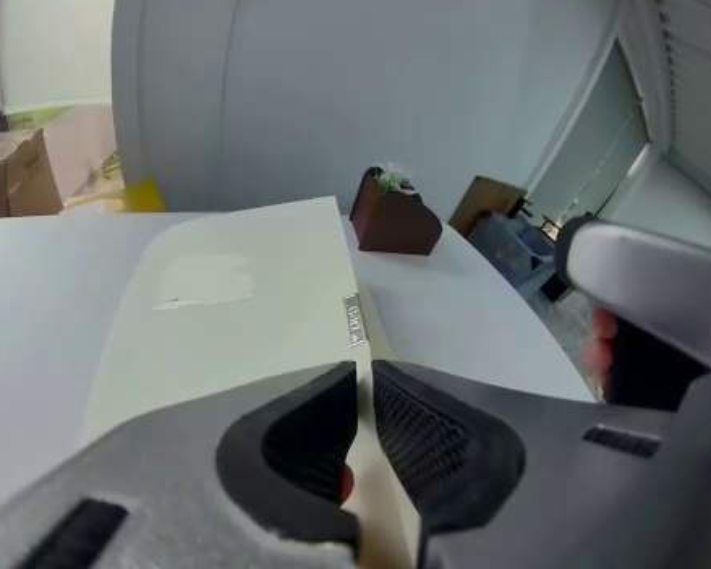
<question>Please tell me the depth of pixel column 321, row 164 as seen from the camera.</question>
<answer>35.4 inches.</answer>
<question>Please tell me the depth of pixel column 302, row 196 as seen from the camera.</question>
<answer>39.1 inches.</answer>
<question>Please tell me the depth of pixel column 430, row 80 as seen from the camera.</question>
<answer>29.0 inches.</answer>
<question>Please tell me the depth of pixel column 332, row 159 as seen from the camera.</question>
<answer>35.5 inches.</answer>
